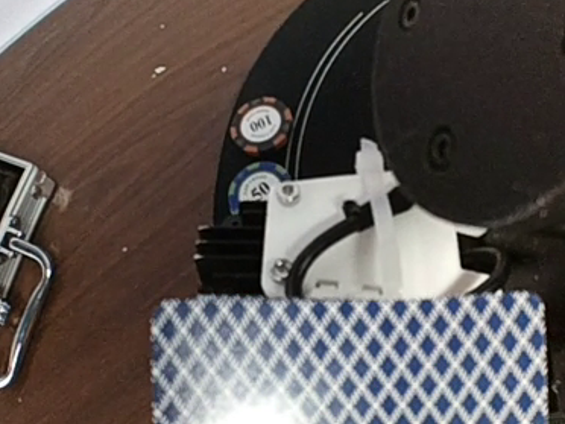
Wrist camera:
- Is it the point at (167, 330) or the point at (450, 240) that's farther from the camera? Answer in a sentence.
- Depth comparison of the point at (167, 330) and the point at (450, 240): the farther is the point at (450, 240).
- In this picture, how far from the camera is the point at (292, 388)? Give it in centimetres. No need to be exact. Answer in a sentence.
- The point at (292, 388) lies at roughly 7 centimetres from the camera.
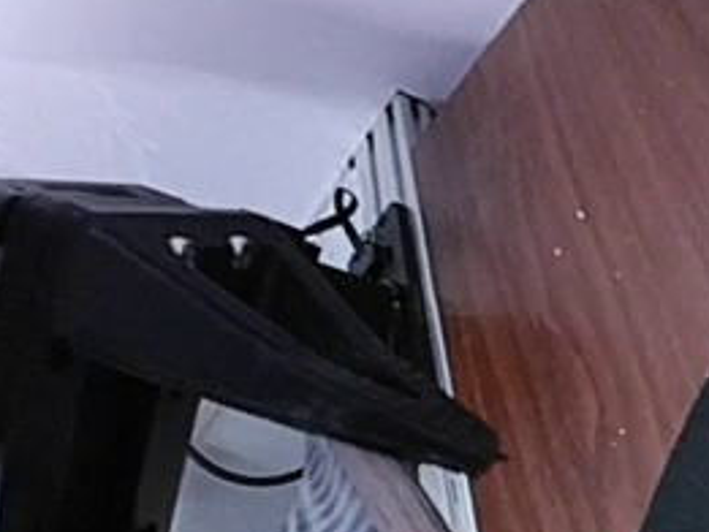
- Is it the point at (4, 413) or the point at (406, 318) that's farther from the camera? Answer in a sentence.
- Depth comparison of the point at (4, 413) and the point at (406, 318): the farther is the point at (406, 318).
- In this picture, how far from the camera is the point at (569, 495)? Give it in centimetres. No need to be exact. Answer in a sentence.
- The point at (569, 495) lies at roughly 39 centimetres from the camera.
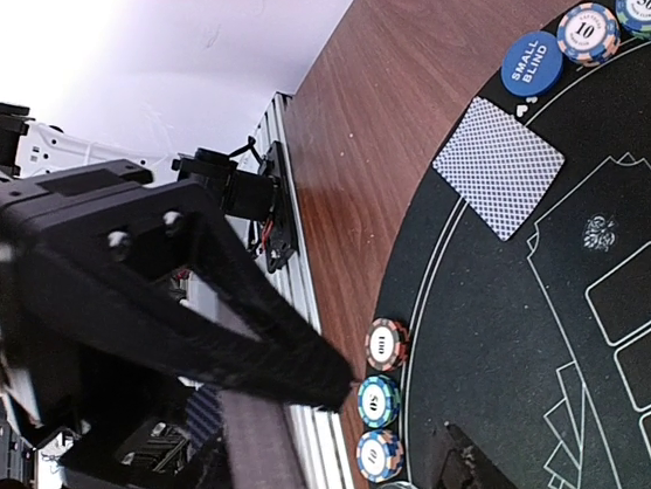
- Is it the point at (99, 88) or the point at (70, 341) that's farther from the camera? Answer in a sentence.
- Depth comparison of the point at (99, 88) and the point at (70, 341): the farther is the point at (99, 88).
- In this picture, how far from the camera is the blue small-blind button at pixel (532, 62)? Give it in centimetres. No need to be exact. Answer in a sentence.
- The blue small-blind button at pixel (532, 62) lies at roughly 21 centimetres from the camera.
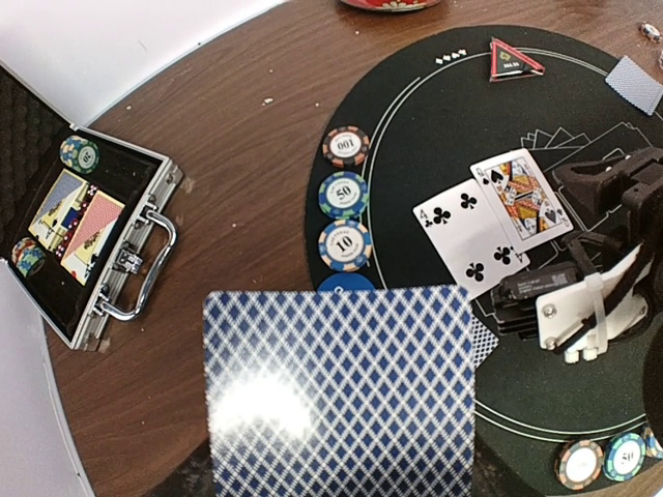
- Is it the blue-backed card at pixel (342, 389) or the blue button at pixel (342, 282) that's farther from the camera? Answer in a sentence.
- Depth comparison of the blue-backed card at pixel (342, 389) and the blue button at pixel (342, 282): the farther is the blue button.
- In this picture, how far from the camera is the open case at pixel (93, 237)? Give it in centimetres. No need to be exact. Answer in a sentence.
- The open case at pixel (93, 237) lies at roughly 29 centimetres from the camera.
